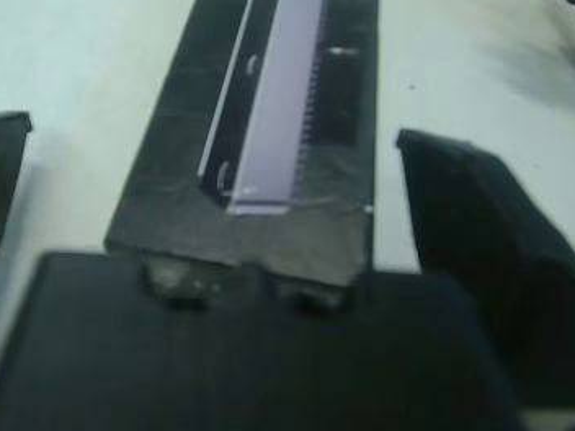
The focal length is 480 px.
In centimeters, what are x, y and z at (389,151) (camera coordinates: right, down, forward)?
(4.1, -2.6, 20.0)

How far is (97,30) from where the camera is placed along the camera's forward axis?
16.1 cm

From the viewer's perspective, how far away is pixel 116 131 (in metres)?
0.148

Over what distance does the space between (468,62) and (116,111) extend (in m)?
0.181

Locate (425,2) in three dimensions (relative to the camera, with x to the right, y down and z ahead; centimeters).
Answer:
(7.3, -11.3, 25.8)

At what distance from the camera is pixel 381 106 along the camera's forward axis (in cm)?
21.0

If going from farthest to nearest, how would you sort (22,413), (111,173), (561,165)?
1. (561,165)
2. (111,173)
3. (22,413)

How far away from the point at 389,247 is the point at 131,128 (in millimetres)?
99

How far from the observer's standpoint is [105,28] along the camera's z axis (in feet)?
0.533

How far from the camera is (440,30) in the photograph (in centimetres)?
25.3

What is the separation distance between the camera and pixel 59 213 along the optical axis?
13.0 centimetres

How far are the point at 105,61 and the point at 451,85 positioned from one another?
0.526 ft

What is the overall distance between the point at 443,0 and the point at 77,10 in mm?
196

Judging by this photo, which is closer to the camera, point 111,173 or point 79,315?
point 79,315

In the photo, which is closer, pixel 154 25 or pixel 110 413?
pixel 110 413

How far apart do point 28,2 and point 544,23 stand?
0.287 m

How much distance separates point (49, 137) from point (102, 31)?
0.162ft

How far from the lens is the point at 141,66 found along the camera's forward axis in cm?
16.3

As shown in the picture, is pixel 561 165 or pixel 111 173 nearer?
pixel 111 173

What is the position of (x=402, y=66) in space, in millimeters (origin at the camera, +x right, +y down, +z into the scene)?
(53, -69, 227)

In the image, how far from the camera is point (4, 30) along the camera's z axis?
14.4 cm

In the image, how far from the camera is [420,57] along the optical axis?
23.6 cm

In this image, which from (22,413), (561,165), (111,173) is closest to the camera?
(22,413)
